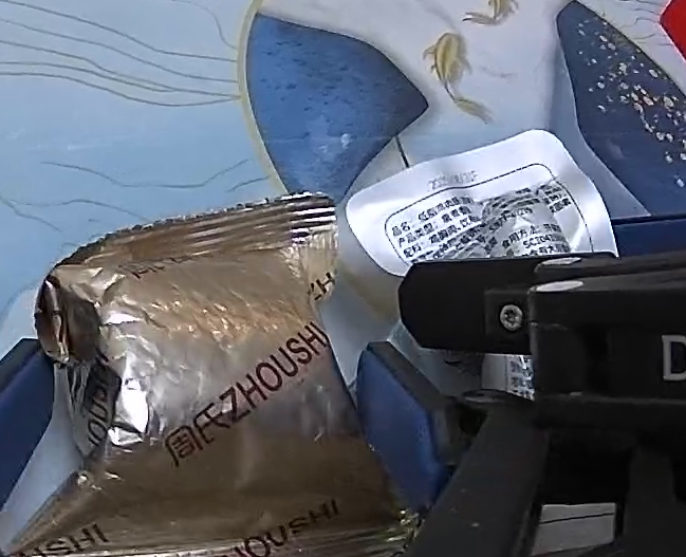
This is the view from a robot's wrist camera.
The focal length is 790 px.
Between the spot at pixel (124, 14) and the spot at pixel (410, 243), the lens is nearest to the spot at pixel (410, 243).
Between the spot at pixel (335, 505) and the spot at pixel (537, 144), the lens is nearest to the spot at pixel (335, 505).
Between the spot at pixel (91, 422) and the spot at pixel (274, 23), the lens is nearest to the spot at pixel (91, 422).
Looking through the camera, the spot at pixel (258, 483) is about 14.2 centimetres away.
The spot at pixel (258, 483) and the spot at pixel (537, 144) are 12.7 centimetres apart.
The direct distance between the spot at pixel (410, 243) and the spot at pixel (91, 422) works out to 8.6 centimetres.
The spot at pixel (274, 23) lies at a distance from the spot at pixel (124, 14) of about 5.7 centimetres.
